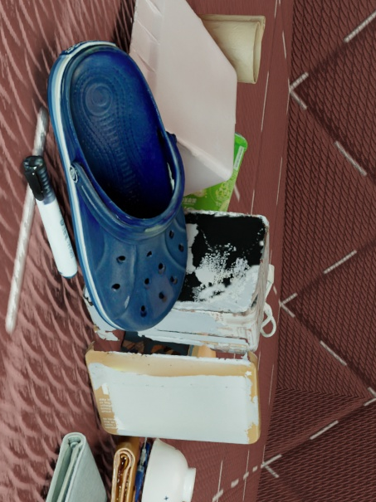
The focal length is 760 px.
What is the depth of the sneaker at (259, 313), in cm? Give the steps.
Edges: (206, 346), (275, 278)
Real size across the view ≈ 12.3 cm
Apparent size = √((275 − 206)² + (346 − 278)²) = 97 px
Depth = focal length × real size / apparent size = 760 × 12.3 / 97 = 96.4 cm
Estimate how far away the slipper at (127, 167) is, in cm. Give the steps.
Edges: (96, 41), (149, 328)
Real size across the view ≈ 24.8 cm
Apparent size = √((149 − 96)² + (328 − 41)²) = 292 px
Depth = focal length × real size / apparent size = 760 × 24.8 / 292 = 64.5 cm
